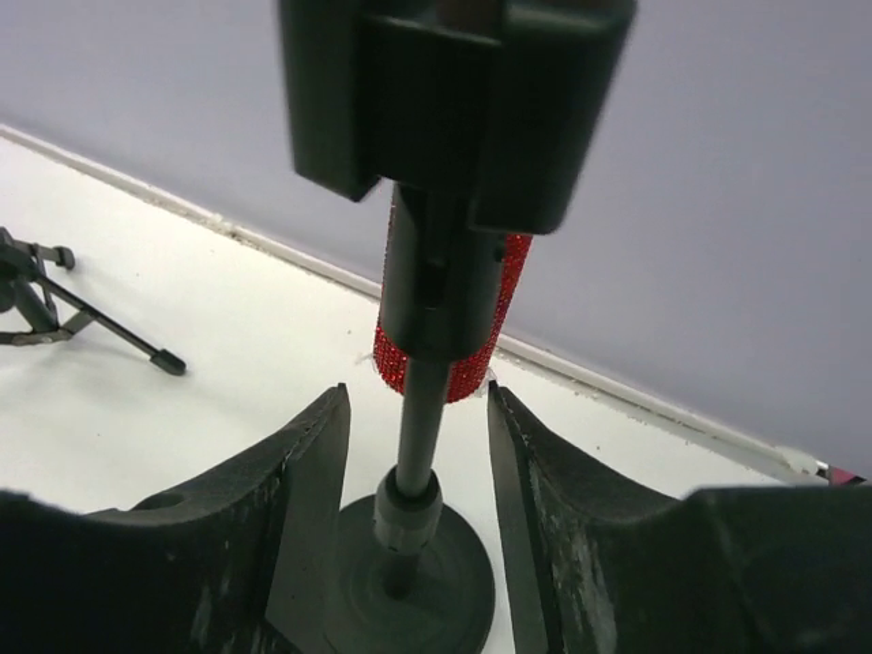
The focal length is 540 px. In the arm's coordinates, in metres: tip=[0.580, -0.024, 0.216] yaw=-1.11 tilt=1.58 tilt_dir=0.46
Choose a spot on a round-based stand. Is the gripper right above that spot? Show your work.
Round-based stand: pixel (446, 613)
Where the gripper would land: (391, 570)
Gap right in the picture: about 0.030 m
Gap up in the picture: about -0.013 m
Picture right, in the arm's axes = (cos(yaw), sin(yaw)) = (cos(-1.11), sin(-1.11)) = (0.445, -0.896)
Picture up, in the arm's axes = (-sin(yaw), cos(yaw)) = (0.896, 0.445)
Move = gap right * picture right + gap up * picture up = 0.030 * (0.445, -0.896) + (-0.013) * (0.896, 0.445) = (0.002, -0.033) m
Goal = tip + move = (0.580, -0.024) + (0.002, -0.033) = (0.582, -0.057) m
Length of the move = sqrt(0.002^2 + (-0.033)^2) = 0.033 m
Lined up (within 0.02 m)? 0.033 >= 0.02, so no
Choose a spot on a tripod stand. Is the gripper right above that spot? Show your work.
Tripod stand: pixel (22, 259)
Where the gripper would land: (391, 570)
Gap right in the picture: about -0.225 m
Gap up in the picture: about 0.152 m
Picture right, in the arm's axes = (cos(yaw), sin(yaw)) = (cos(-1.11), sin(-1.11)) = (0.445, -0.896)
Picture up, in the arm's axes = (-sin(yaw), cos(yaw)) = (0.896, 0.445)
Move = gap right * picture right + gap up * picture up = -0.225 * (0.445, -0.896) + 0.152 * (0.896, 0.445) = (0.036, 0.269) m
Goal = tip + move = (0.580, -0.024) + (0.036, 0.269) = (0.616, 0.245) m
Length of the move = sqrt(0.036^2 + 0.269^2) = 0.271 m
Lined up (within 0.02 m)? 0.271 >= 0.02, so no
